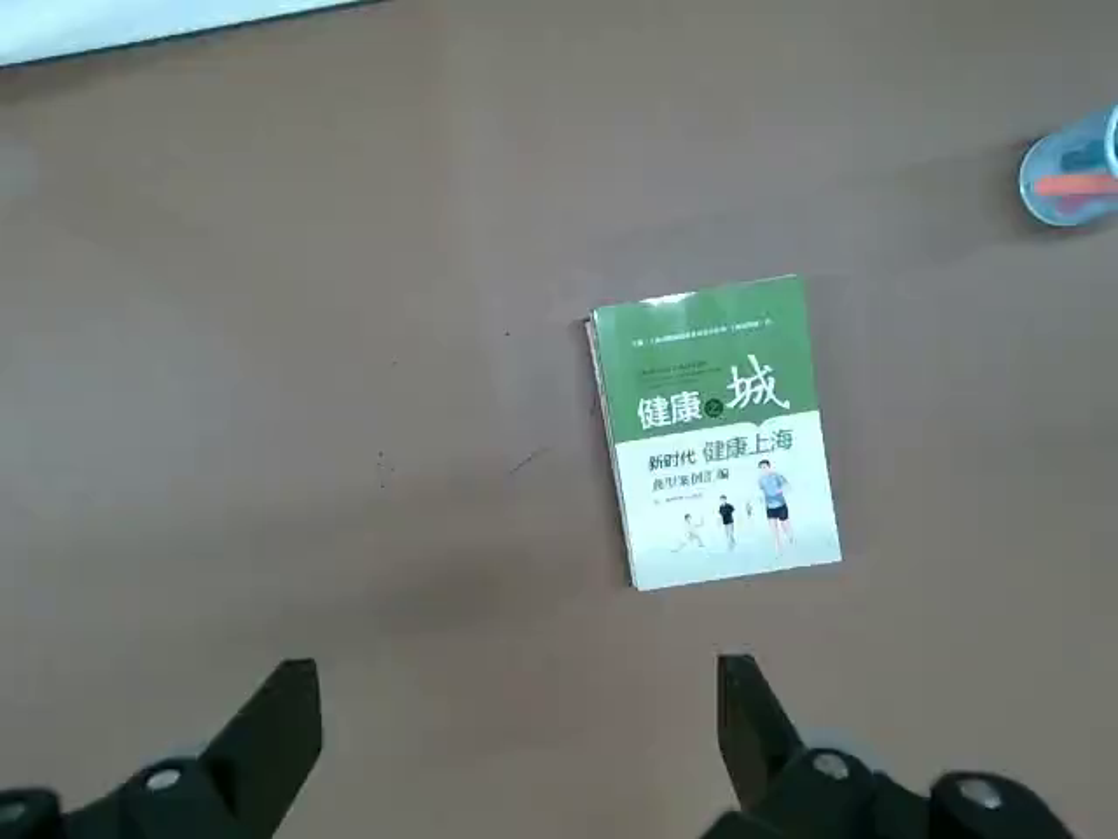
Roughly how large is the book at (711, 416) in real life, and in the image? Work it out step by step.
Actual size ≈ 23.9 cm
Edges: (693, 292), (736, 575)
Size in the image = √((736 − 693)² + (575 − 292)²) = 286 px
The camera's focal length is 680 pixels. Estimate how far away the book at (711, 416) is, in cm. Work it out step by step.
Distance from the camera = focal length × actual size ÷ size in the image = 680 × 23.9 ÷ 286 = 56.8 cm
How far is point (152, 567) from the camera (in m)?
0.610
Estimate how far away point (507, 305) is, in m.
0.598
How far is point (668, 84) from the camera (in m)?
0.589
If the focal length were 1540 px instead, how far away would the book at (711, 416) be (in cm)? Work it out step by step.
Distance from the camera = focal length × actual size ÷ size in the image = 1540 × 23.9 ÷ 286 = 128.7 cm
